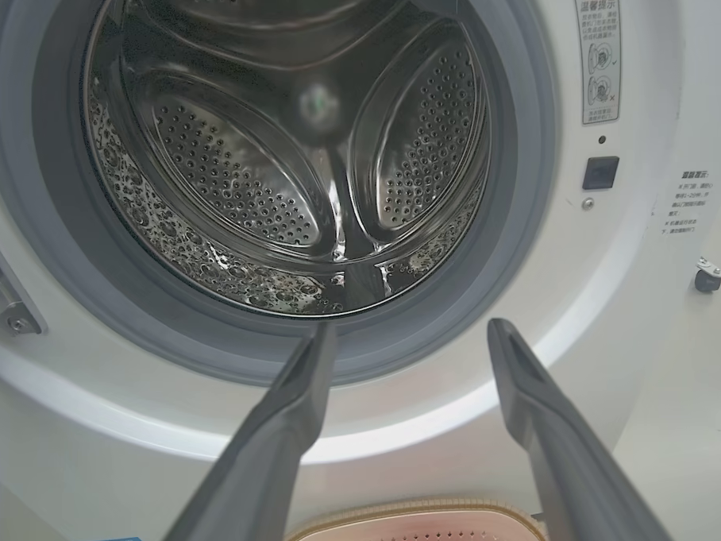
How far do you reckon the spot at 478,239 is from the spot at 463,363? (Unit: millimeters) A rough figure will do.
100 mm
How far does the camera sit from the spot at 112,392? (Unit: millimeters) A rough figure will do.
295 mm
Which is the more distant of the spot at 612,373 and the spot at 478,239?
the spot at 612,373
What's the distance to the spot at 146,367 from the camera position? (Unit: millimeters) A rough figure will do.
285 mm
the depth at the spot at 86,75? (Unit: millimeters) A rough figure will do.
251 mm
